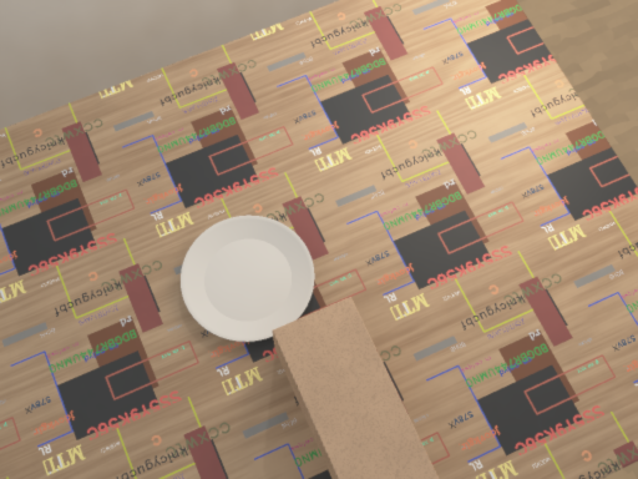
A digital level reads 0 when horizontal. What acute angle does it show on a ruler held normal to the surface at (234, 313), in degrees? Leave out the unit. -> 88
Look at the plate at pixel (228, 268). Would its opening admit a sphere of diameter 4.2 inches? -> yes
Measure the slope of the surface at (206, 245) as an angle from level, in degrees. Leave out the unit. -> 20
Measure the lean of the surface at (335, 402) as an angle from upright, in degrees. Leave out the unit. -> 90
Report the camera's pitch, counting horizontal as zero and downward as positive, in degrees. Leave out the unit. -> 68
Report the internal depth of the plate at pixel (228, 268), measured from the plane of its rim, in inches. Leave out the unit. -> 0.4
